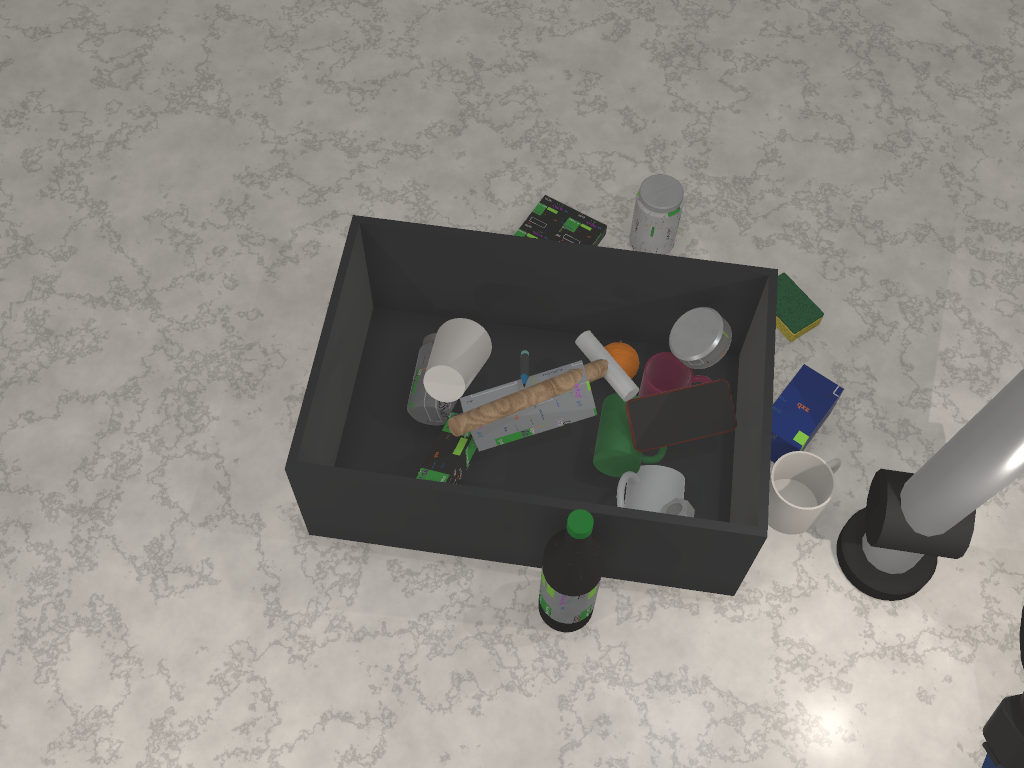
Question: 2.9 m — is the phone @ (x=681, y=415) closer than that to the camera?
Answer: Yep.

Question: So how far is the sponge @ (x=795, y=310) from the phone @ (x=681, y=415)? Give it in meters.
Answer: The distance is about 0.33 m.

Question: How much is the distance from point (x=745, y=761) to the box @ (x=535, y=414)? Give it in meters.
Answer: It comes to 0.53 m.

